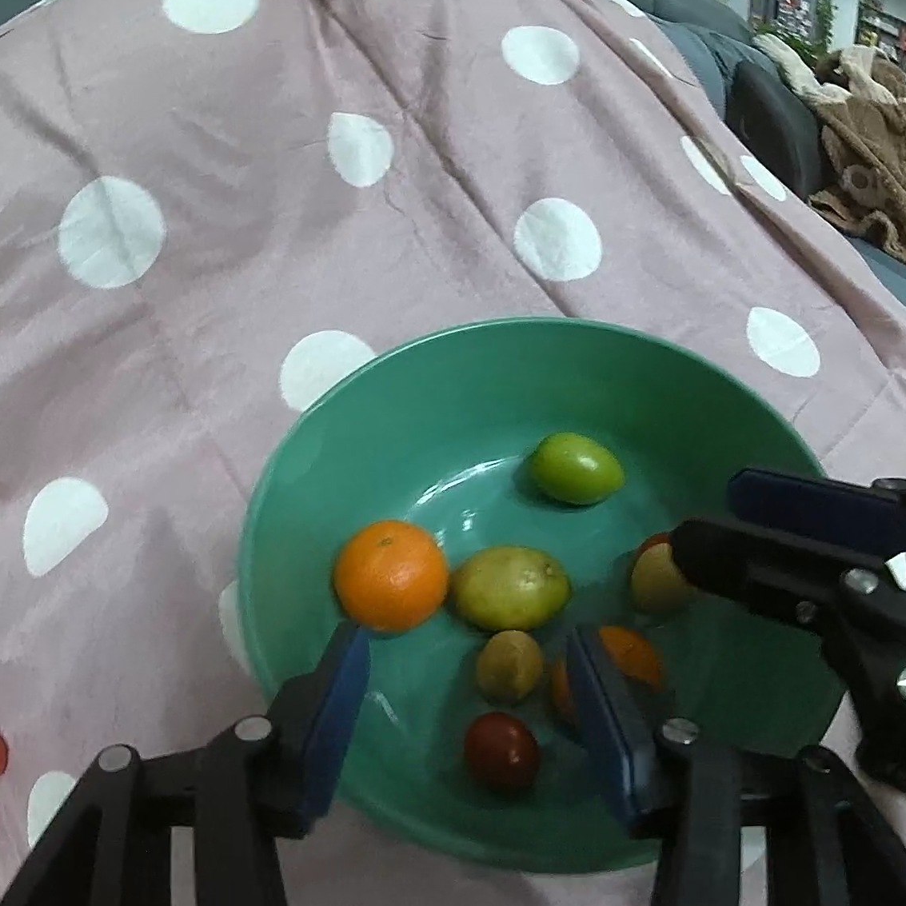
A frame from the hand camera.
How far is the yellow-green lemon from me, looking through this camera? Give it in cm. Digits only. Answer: 18.1
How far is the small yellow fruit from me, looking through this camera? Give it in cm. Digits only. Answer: 17.4
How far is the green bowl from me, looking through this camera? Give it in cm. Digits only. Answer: 20.6
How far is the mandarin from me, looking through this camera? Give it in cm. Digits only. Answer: 18.1
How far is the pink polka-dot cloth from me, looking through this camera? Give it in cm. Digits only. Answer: 21.9
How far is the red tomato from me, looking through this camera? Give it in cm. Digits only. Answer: 15.4
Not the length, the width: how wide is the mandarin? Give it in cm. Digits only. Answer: 4.4
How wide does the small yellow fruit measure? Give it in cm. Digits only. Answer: 2.6
